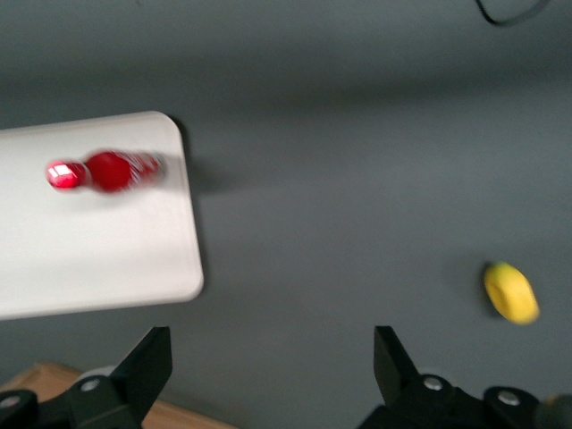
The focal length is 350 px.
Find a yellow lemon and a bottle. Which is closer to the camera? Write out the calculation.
Yellow lemon: pixel (512, 291), depth ≈ 45.8 cm
Bottle: pixel (105, 172), depth ≈ 34.4 cm
Depths: 34.4 < 45.8
Closer: bottle
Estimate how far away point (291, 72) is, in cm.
46.6
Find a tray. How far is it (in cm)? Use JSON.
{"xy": [97, 258], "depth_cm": 50.0}
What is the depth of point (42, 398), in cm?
44.9
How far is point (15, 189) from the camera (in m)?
0.485
